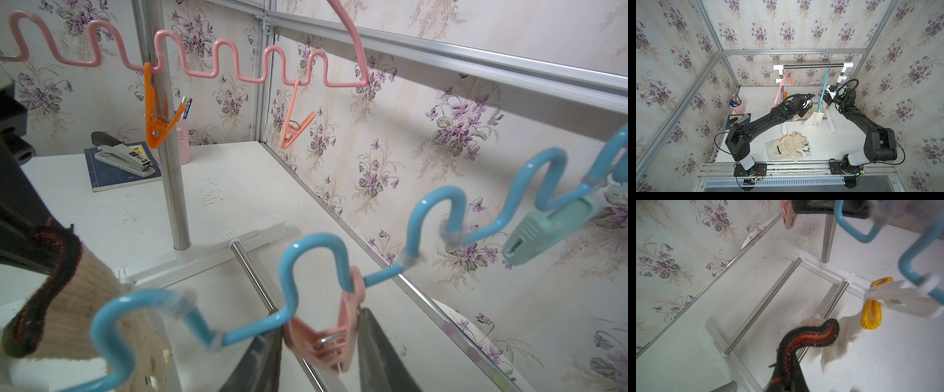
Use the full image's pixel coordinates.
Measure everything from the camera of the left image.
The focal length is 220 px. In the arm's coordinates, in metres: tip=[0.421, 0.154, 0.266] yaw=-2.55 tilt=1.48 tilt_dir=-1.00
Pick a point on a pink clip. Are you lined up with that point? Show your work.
Pink clip: at (326, 338)
Spot straight below the gripper: (310, 337)
Gap right in the image ≈ 0.008 m
Gap up in the image ≈ 0.001 m
Image right, in the arm's axes = (cos(yaw), sin(yaw)) = (cos(-2.55), sin(-2.55)) = (-0.830, -0.558)
Image up, in the arm's axes = (-sin(yaw), cos(yaw)) = (0.558, -0.830)
Move = gap right · image right + gap up · image up = 0.008 · (-0.830, -0.558) + 0.001 · (0.558, -0.830) = (-0.006, -0.005) m
Goal = tip + move = (0.421, 0.154) + (-0.006, -0.005) = (0.415, 0.149) m
Distance to move = √((-0.006)² + (-0.005)²) = 0.008 m
Lined up (within 0.02 m)? 0.008 < 0.02, so yes
